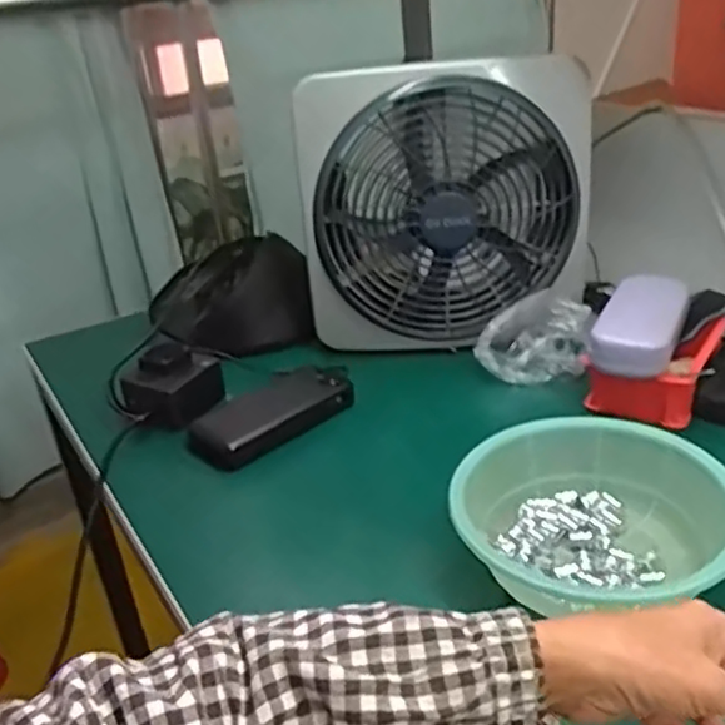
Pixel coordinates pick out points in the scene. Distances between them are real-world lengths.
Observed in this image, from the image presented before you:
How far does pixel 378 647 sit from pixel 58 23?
1.664 metres

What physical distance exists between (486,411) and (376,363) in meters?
0.149

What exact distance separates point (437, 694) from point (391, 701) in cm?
2.1

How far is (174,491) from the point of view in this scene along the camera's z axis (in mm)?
701

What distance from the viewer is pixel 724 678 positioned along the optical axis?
1.105 ft

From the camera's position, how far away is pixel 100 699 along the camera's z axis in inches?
12.30

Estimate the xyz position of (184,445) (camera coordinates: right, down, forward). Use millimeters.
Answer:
(-173, 80, 741)

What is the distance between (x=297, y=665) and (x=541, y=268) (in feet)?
1.983

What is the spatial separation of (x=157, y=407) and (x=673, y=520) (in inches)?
18.67

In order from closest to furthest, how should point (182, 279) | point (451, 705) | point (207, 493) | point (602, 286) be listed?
1. point (451, 705)
2. point (207, 493)
3. point (602, 286)
4. point (182, 279)

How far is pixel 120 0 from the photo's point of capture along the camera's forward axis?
1.685 meters

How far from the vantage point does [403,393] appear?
32.74 inches

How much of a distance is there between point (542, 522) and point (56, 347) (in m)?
0.720

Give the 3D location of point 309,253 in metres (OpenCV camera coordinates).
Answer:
(-0.056, -0.116, 0.810)

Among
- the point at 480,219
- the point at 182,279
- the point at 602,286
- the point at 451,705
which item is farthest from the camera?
the point at 182,279

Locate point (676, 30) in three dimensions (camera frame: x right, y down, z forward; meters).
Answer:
(1.053, -1.111, 2.560)

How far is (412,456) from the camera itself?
0.768 meters

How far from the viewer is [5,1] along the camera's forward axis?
5.482ft

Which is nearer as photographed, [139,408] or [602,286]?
[139,408]

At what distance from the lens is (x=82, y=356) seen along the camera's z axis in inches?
38.57

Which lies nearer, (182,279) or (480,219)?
(480,219)

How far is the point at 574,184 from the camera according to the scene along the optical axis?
31.05 inches
